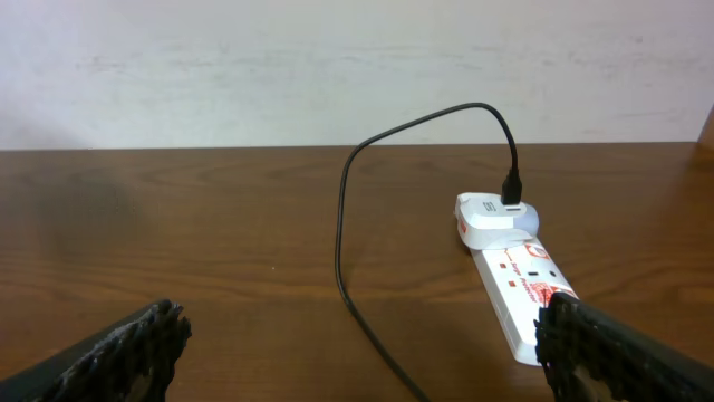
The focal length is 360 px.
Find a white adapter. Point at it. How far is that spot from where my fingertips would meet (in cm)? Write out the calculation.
Where the fingertips would meet: at (352, 332), depth ≈ 9.5 cm
White adapter: at (497, 227), depth ≈ 32.7 cm
Forward = object depth − fingertip depth = 32.7 − 9.5 = 23.2 cm
Right of the fingertips ≈ 13.0 cm
Down from the fingertips ≈ -1.0 cm
Total distance = √(forward² + right² + down²) = √(23.2² + 13.0² + (-1.0)²) = 26.6 cm
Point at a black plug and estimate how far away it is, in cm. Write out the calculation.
Location: (511, 189)
Edge pixels: (511, 169), (511, 204)
Apparent span = 204 − 169 = 35 px
True span ≈ 3.4 cm
Distance = focal length × true span / apparent span = 360 × 3.4 / 35 = 35.0 cm
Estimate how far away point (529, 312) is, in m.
0.271
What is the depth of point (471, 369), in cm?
25.7
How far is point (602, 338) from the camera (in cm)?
7.1
